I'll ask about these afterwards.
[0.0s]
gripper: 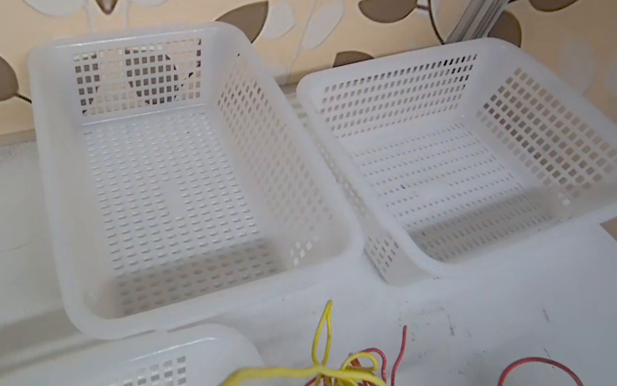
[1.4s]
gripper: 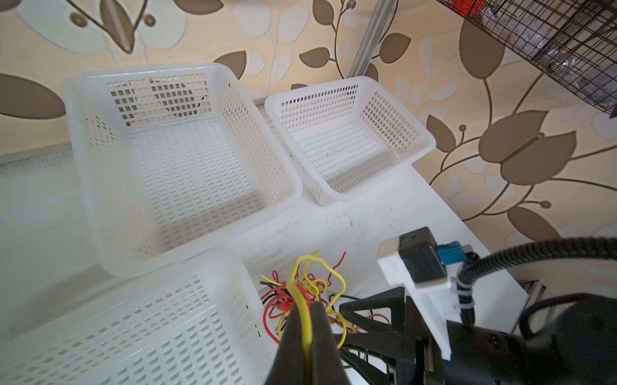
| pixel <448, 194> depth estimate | 630 mm. |
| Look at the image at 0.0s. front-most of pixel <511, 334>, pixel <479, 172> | Pixel <511, 334>. |
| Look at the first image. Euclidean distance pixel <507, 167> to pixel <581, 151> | 81 mm. |
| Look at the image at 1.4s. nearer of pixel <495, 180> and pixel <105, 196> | Pixel <105, 196>. |
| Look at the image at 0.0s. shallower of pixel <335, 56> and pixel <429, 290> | Pixel <429, 290>. |
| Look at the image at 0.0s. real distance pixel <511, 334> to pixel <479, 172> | 214 mm. |
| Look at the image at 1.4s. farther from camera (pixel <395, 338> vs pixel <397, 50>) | Pixel <397, 50>. |
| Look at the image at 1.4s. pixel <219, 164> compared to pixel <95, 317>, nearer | Pixel <95, 317>. |
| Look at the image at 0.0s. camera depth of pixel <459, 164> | 668 mm. |
